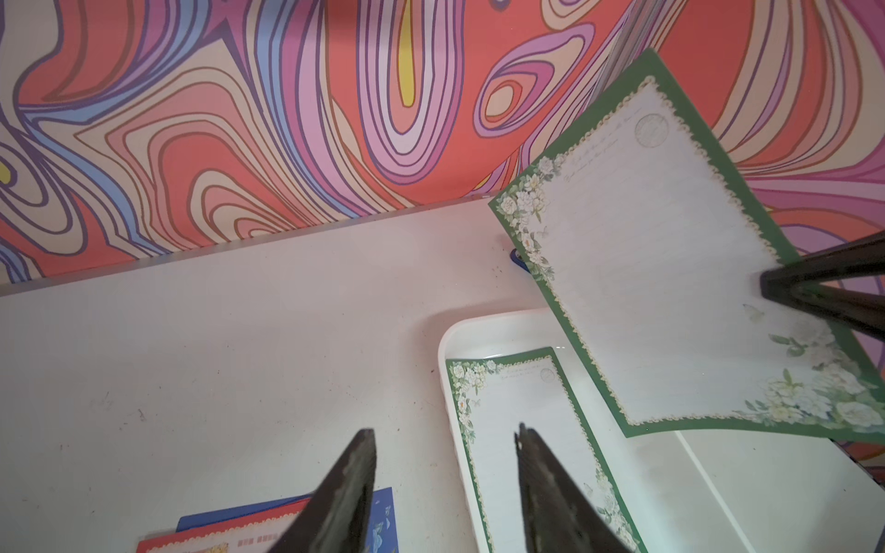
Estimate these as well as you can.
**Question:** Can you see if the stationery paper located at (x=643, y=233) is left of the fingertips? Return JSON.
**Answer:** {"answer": false}

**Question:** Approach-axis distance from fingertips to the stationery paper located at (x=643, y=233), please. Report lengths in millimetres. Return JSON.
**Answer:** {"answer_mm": 151}

